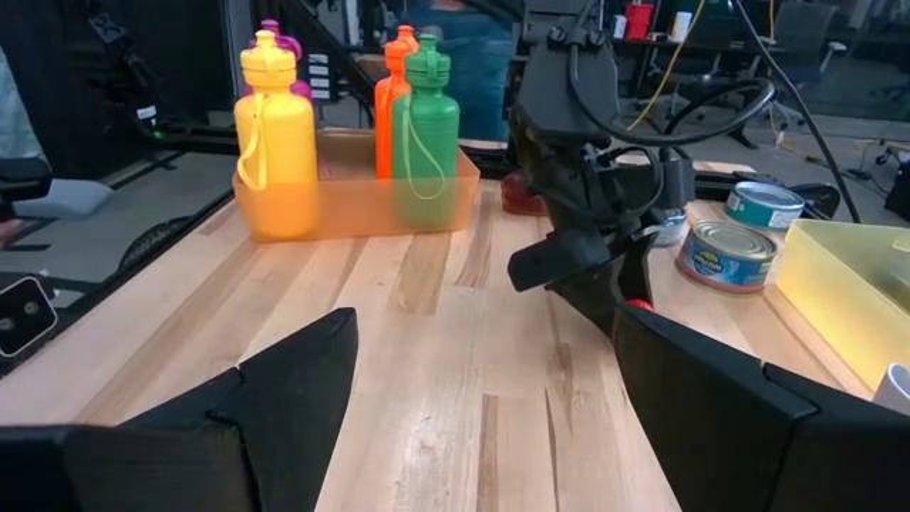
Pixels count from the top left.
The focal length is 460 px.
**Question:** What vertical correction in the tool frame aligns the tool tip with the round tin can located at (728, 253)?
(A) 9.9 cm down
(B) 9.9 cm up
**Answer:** (A)

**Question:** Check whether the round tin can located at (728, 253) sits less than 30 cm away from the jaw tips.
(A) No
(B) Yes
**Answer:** (A)

